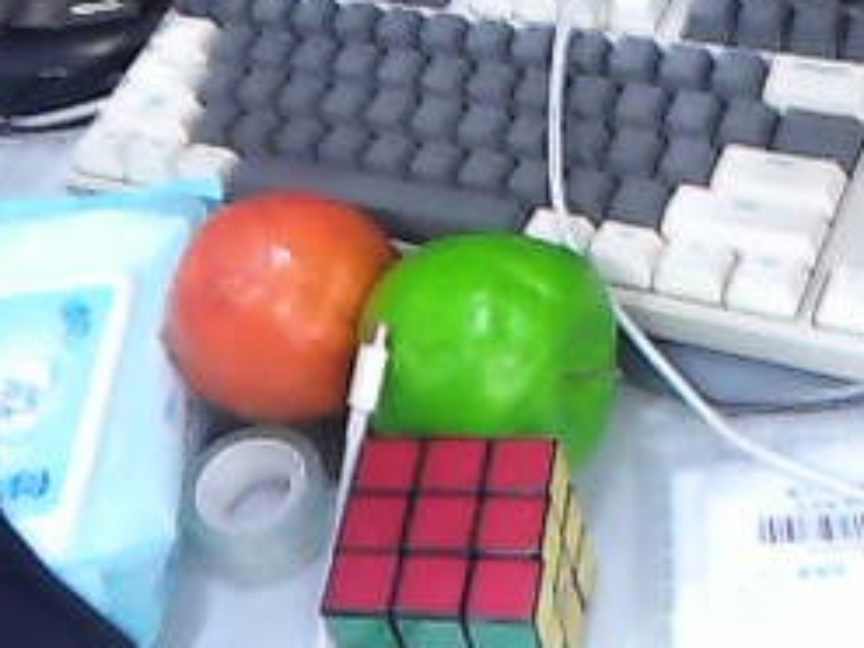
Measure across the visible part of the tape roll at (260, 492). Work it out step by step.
Real span: about 4.9 cm
Edges: (258, 429), (258, 579)
Span in pixels = 579 - 429 = 150 px
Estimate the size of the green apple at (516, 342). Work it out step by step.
Real span: about 7.7 cm
Edges: (361, 320), (614, 357)
Span in pixels = sqrt((614 - 361)^2 + (357 - 320)^2) = 256 px
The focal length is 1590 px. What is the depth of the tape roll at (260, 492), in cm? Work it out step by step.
Distance = focal length * real span / span in pixels = 1590 * 4.9 / 150 = 51.9 cm
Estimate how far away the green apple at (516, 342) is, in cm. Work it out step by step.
Distance = focal length * real span / span in pixels = 1590 * 7.7 / 256 = 47.8 cm
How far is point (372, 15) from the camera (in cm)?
60.7
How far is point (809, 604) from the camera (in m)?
0.442
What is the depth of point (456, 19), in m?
0.591
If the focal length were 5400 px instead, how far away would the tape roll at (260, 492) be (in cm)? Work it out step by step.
Distance = focal length * real span / span in pixels = 5400 * 4.9 / 150 = 176.4 cm
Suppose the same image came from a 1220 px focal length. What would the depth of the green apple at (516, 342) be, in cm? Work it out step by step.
Distance = focal length * real span / span in pixels = 1220 * 7.7 / 256 = 36.7 cm
